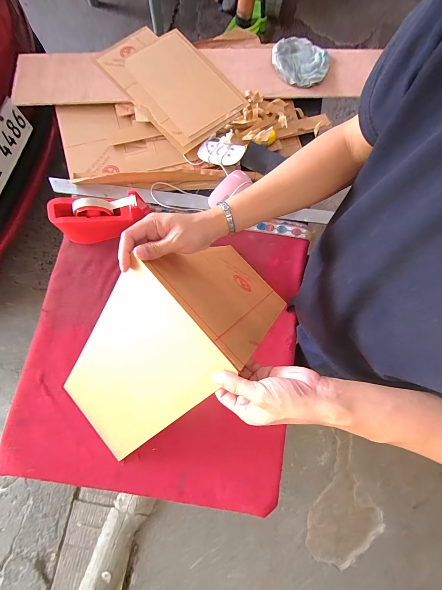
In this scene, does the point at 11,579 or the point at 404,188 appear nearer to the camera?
the point at 404,188

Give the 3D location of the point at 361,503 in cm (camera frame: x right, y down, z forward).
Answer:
(66.7, 98.6, 119.9)

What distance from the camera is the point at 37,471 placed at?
21.01 inches

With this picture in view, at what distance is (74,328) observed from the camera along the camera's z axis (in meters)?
0.58

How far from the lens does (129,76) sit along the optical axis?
71.8 cm

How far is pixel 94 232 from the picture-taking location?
1.942 ft

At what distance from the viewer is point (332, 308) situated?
16.05 inches

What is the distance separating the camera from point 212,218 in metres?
0.35

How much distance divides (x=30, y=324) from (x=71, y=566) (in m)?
1.10

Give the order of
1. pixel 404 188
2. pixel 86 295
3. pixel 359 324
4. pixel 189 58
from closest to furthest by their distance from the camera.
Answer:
pixel 404 188 < pixel 359 324 < pixel 86 295 < pixel 189 58

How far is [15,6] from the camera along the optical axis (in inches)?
43.17

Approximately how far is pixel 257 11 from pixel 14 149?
1.77 m

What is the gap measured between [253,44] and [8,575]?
88.17 inches

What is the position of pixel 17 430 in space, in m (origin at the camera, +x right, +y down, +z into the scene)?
(-0.438, 0.291, 0.544)

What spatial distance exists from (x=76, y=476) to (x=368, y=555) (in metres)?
1.42

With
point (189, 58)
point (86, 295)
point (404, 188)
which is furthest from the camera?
point (189, 58)

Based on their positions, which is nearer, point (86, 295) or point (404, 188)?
point (404, 188)

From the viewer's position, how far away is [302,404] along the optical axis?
0.27 meters

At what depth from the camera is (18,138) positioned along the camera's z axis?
0.98 meters

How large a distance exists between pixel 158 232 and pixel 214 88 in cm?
62.9

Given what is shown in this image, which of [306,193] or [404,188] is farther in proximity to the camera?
[306,193]

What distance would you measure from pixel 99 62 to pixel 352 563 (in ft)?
7.05

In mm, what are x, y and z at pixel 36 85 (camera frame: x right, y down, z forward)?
(-518, -588, 711)
